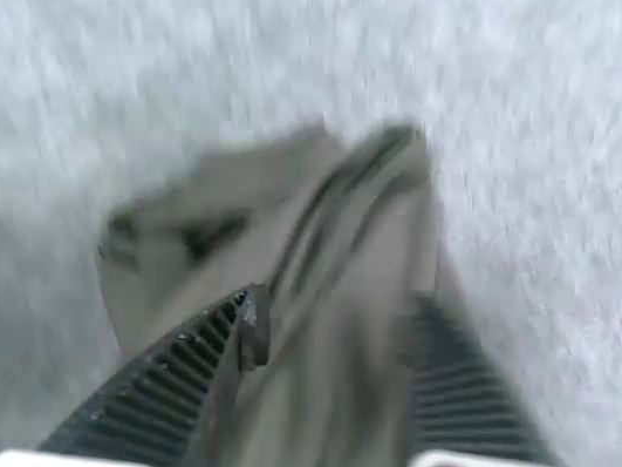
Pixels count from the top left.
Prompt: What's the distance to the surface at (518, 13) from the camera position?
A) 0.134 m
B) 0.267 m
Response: B)

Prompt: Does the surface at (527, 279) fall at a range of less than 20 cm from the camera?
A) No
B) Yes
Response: A)

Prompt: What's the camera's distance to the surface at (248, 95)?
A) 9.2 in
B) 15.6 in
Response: A)

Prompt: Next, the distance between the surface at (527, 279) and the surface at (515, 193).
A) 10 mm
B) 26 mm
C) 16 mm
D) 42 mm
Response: D)

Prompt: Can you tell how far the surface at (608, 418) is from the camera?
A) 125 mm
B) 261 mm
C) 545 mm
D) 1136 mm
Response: B)

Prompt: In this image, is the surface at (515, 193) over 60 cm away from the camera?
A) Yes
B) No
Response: B)

